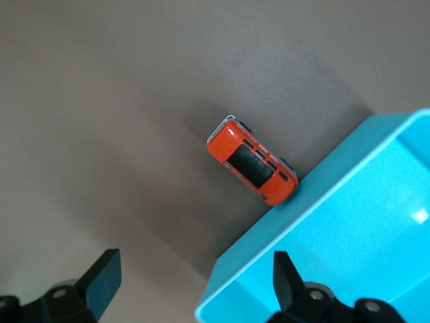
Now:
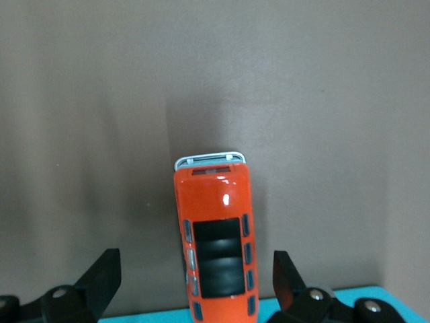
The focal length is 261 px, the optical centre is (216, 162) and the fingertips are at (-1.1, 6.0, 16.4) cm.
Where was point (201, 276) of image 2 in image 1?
[249, 179]
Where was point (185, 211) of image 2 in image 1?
[221, 160]
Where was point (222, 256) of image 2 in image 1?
[249, 163]
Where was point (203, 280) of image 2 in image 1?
[251, 180]
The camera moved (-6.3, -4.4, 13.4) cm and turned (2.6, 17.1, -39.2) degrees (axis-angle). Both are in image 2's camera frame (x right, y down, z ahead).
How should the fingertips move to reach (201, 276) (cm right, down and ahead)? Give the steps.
Match in image 1: (249, 179)
Lens distortion: small
Without the rotation = (249, 179) rotated by (-2.6, -17.1, 39.2) degrees = (154, 182)
Parallax in y = 182 - 276 = -94 px
Pixels from centre = 182 - 162 = 20 px
Depth = (focal length × move down - pixels from centre × move ahead) / parallax = (261 × (-4.4) - 20 × 13.4) / (-94) = (-1148.4 - 268) / (-94) = -1416.4 / (-94) = 15.1 cm
Right of the camera = (x - centre x) × depth / focal length = (201 - 216) × 15.1 / 261 = -0.9 cm
Down from the camera = (y - centre y) × depth / focal length = (276 - 162) × 15.1 / 261 = 6.6 cm
Offset = (right, down, depth) - fingertips = (-0.9, 6.6, 15.1) - (-1.1, 6.0, 16.4) = (0.2, 0.6, -1.3) cm
Between the fingers? yes
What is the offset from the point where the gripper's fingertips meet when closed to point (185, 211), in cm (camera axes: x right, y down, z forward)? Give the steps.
Match in image 1: (221, 160)
Lens distortion: small
Without the rotation = (221, 160) rotated by (-2.6, -17.1, 39.2) degrees = (143, 148)
Parallax in y = 148 - 211 = -63 px
Pixels from centre = 148 - 162 = -14 px
Depth = (focal length × move down - pixels from centre × move ahead) / parallax = (261 × (-4.4) - (-14) × 13.4) / (-63) = (-1148.4 - (-187.6)) / (-63) = -960.8 / (-63) = 15.3 cm
Right of the camera = (x - centre x) × depth / focal length = (185 - 216) × 15.3 / 261 = -1.8 cm
Down from the camera = (y - centre y) × depth / focal length = (211 - 162) × 15.3 / 261 = 2.9 cm
Offset = (right, down, depth) - fingertips = (-1.8, 2.9, 15.3) - (-1.1, 6.0, 16.4) = (-0.7, -3.1, -1.1) cm
Between the fingers? no
